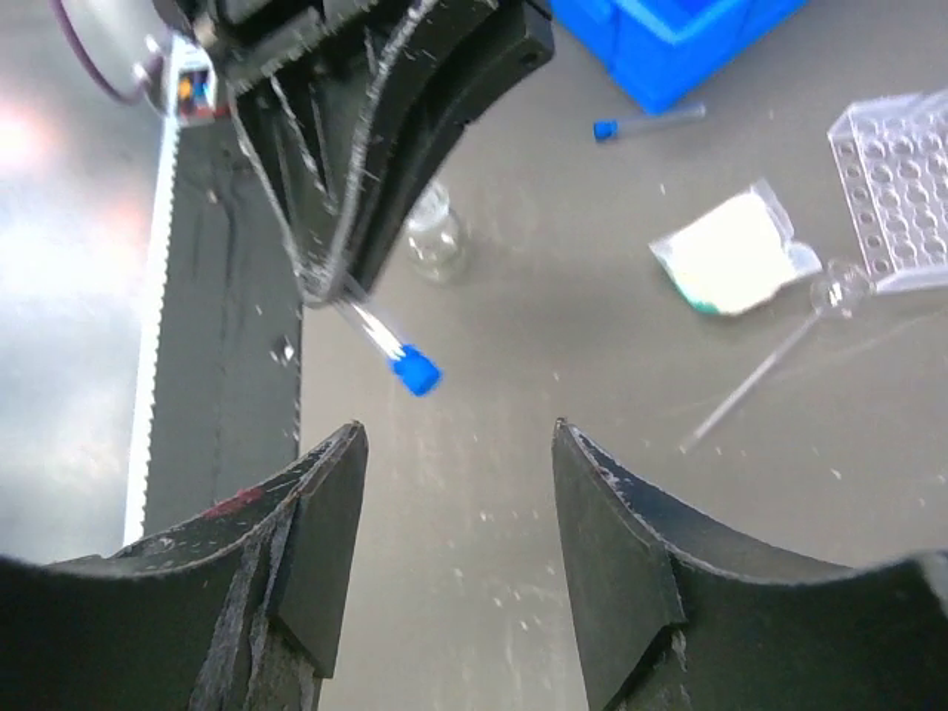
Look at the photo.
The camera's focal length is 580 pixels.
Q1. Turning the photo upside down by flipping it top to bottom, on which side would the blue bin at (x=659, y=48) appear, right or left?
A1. Right

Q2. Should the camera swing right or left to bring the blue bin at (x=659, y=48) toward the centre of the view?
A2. Right

